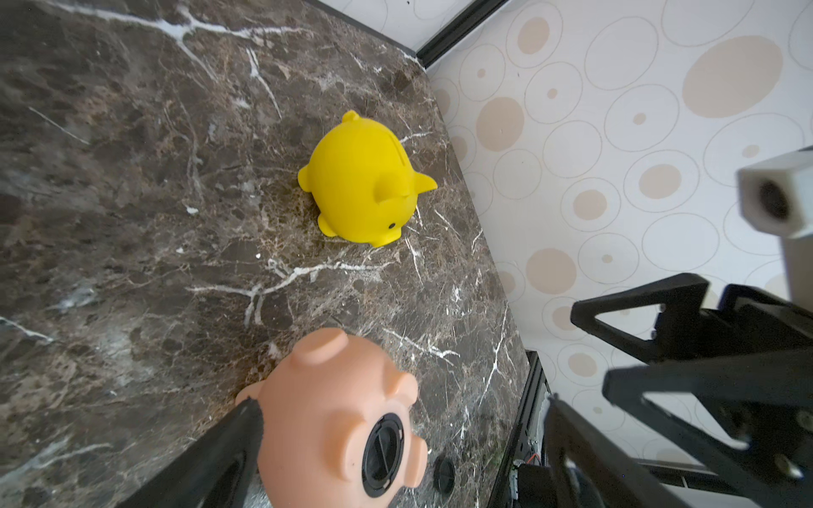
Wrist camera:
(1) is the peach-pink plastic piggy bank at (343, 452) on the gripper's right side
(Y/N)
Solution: N
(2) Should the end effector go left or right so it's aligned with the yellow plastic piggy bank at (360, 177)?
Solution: Confirmed: left.
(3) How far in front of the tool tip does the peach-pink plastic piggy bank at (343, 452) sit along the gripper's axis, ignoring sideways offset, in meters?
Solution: I'd say 0.03 m.
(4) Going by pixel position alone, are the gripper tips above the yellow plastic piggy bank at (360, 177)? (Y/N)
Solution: N.
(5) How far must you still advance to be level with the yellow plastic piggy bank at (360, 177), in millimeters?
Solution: The yellow plastic piggy bank at (360, 177) is 191 mm ahead.
